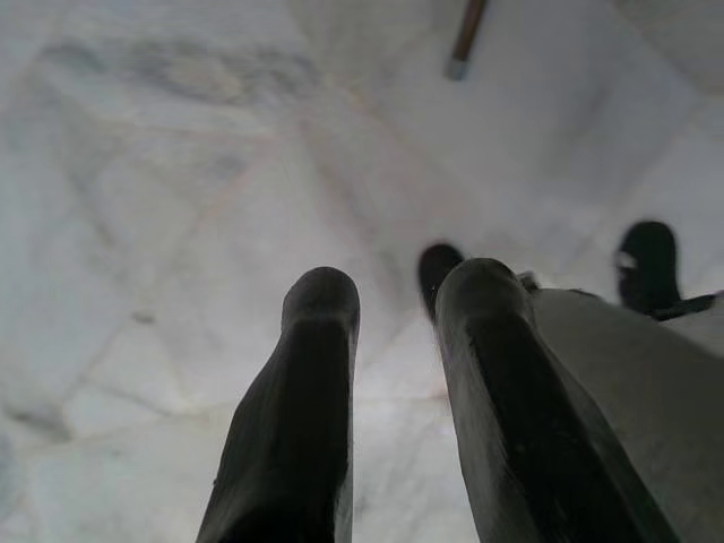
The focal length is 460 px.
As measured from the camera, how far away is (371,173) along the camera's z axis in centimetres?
56.5

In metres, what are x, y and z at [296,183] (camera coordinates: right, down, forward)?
(-0.086, -0.108, 0.573)

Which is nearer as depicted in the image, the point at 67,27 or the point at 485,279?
the point at 485,279

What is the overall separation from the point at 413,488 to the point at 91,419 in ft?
1.480

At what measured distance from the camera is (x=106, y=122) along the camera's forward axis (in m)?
0.581

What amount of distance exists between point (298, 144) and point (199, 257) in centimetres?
19.3

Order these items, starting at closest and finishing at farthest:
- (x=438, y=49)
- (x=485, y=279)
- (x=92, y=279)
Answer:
(x=485, y=279) < (x=438, y=49) < (x=92, y=279)

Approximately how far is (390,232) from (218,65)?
293 mm

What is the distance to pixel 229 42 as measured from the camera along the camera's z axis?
1.826 feet

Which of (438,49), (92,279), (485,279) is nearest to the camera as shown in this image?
(485,279)

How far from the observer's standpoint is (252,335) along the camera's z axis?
0.604 m

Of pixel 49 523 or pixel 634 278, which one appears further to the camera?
pixel 49 523

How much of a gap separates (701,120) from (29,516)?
102.5 cm

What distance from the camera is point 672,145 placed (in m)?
0.537

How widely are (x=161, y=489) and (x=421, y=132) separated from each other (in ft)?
1.946

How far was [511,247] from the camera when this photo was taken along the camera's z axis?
56.3cm

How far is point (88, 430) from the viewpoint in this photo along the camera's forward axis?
0.636 meters

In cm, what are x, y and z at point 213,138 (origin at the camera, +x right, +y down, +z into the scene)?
(-19.0, -16.4, 57.3)

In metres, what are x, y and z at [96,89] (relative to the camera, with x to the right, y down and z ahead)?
(-0.339, -0.227, 0.577)

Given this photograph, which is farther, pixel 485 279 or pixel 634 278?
pixel 634 278

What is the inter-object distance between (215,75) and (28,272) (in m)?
0.367

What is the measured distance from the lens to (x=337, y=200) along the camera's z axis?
0.572 metres

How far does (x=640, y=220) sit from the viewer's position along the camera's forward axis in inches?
21.58
